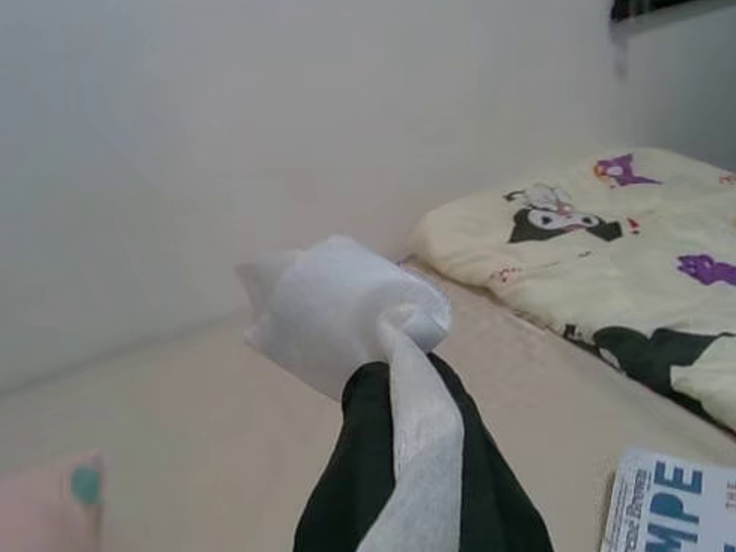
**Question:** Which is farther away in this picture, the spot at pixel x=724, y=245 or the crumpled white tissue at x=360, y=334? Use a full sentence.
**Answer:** Looking at the spot at pixel x=724, y=245 and the crumpled white tissue at x=360, y=334, the one further back is the spot at pixel x=724, y=245.

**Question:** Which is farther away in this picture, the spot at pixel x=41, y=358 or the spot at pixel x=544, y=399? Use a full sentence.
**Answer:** Looking at the spot at pixel x=41, y=358 and the spot at pixel x=544, y=399, the one further back is the spot at pixel x=41, y=358.

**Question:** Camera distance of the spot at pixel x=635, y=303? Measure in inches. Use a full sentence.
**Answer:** The depth at the spot at pixel x=635, y=303 is 31.4 in.

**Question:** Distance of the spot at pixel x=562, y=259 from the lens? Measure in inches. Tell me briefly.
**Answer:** The spot at pixel x=562, y=259 sits 36.0 in from the camera.

